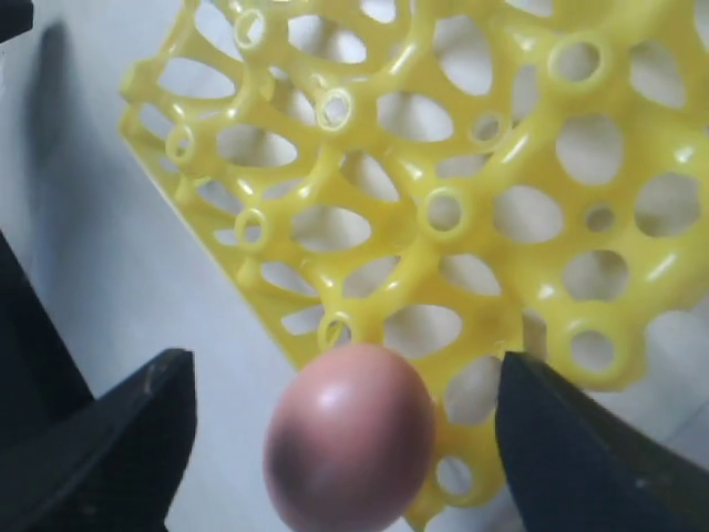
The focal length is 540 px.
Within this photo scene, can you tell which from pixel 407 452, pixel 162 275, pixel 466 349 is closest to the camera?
pixel 407 452

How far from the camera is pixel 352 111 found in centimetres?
14.8

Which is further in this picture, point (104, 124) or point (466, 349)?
point (104, 124)

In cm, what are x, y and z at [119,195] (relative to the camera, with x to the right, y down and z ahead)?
(-12.7, -2.6, 29.9)

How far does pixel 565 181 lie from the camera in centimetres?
14.3

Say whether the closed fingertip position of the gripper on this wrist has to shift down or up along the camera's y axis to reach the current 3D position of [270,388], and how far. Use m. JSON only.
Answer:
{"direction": "down", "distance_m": 0.031}

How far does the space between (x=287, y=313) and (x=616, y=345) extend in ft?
0.328

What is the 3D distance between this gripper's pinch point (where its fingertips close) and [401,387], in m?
0.011

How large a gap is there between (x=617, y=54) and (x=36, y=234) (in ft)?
1.098

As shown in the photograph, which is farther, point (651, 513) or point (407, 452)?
point (407, 452)

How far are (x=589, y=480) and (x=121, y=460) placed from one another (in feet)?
0.230

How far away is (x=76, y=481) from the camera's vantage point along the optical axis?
0.230ft

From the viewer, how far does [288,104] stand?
20.8cm

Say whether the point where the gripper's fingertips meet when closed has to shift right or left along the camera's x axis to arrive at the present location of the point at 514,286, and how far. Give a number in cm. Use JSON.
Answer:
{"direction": "right", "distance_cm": 4.2}

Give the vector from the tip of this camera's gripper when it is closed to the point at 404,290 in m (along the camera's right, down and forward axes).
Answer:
(0.015, -0.019, 0.028)

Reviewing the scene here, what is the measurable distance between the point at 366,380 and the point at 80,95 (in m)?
0.284

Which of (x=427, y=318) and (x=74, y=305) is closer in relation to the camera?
(x=427, y=318)

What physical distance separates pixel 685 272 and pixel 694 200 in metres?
0.038

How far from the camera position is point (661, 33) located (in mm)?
133

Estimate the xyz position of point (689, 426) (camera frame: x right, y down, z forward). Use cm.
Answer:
(9.4, 5.1, 15.4)

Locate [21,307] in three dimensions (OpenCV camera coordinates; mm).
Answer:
(-204, 40, 339)

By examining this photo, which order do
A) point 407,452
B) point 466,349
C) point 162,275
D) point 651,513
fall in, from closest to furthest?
point 651,513, point 407,452, point 466,349, point 162,275

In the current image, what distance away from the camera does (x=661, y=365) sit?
0.522 ft

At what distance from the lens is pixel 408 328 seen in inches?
7.75

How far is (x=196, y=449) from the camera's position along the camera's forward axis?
260 millimetres

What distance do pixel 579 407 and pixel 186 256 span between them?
21.5cm

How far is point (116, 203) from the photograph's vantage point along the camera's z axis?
0.299m
